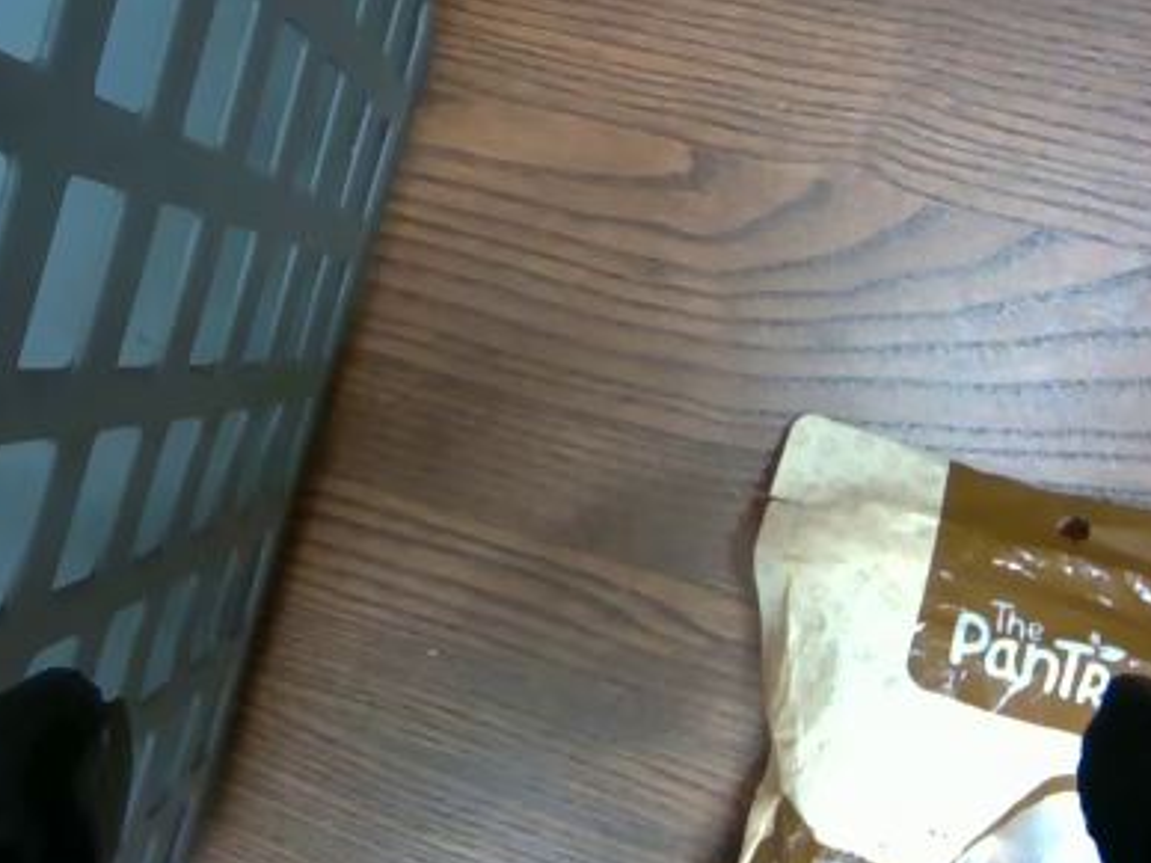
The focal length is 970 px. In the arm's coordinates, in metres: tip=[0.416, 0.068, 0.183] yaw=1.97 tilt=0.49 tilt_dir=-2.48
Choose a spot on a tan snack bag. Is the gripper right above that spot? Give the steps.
Tan snack bag: at (968, 591)
Going straight down, the gripper lands at: (659, 517)
Offset right in the picture ≈ 0.079 m
Offset up in the picture ≈ -0.014 m
Picture right, in the arm's axes = (cos(yaw), sin(yaw)) = (cos(1.97), sin(1.97)) = (-0.389, 0.921)
Picture up, in the arm's axes = (-sin(yaw), cos(yaw)) = (-0.921, -0.389)
Move = offset right × picture right + offset up × picture up = 0.079 × (-0.389, 0.921) + (-0.014) × (-0.921, -0.389) = (-0.018, 0.078) m
Target = tip + move = (0.416, 0.068) + (-0.018, 0.078) = (0.398, 0.146) m
Length of the move = √((-0.018)² + 0.078²) = 0.080 m
Lined up (within 0.02 m)? 0.080 ≥ 0.02, so no
